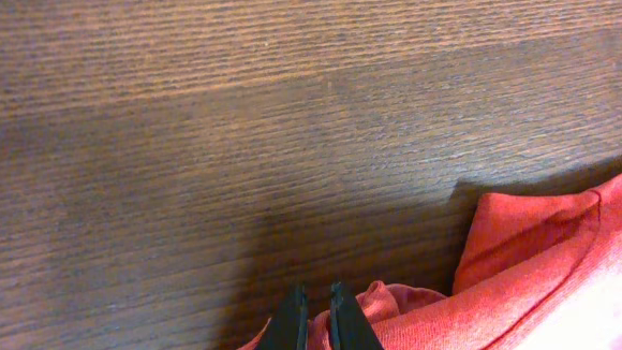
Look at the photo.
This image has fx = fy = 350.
How far is pixel [524, 181] from me, looking through this camera? [centimetres] Format: JSON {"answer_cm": 16.9}
Looking at this photo, what's the depth of pixel [222, 158]? [centimetres] Format: JSON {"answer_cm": 14.4}
Estimate the true distance between pixel [64, 190] and pixel [106, 260]. [centimetres] Format: JSON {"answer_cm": 3.1}
What's the camera's distance to pixel [414, 165]? [centimetres] Format: JSON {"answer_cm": 15.9}
distance camera pixel [123, 174]
[centimetres] Format: JSON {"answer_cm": 13.8}
